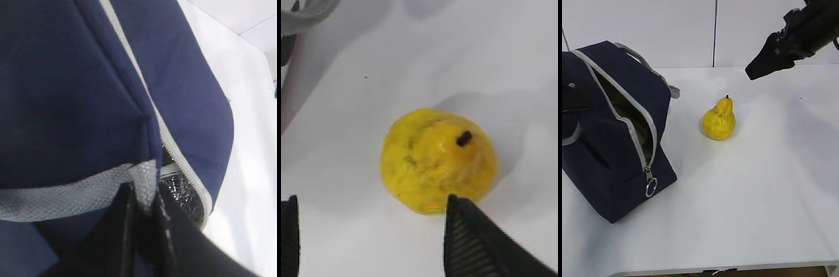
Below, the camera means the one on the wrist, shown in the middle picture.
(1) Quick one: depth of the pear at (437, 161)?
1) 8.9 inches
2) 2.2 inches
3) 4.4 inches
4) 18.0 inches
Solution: 1) 8.9 inches
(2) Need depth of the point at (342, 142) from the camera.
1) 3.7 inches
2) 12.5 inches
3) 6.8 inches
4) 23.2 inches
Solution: 2) 12.5 inches
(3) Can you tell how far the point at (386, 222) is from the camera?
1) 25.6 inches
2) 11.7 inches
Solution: 2) 11.7 inches
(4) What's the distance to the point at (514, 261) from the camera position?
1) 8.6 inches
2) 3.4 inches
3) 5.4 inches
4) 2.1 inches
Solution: 2) 3.4 inches
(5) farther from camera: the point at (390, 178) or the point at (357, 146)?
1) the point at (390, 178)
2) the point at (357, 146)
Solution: 2) the point at (357, 146)
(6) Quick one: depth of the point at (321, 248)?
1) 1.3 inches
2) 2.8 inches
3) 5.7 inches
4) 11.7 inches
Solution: 4) 11.7 inches
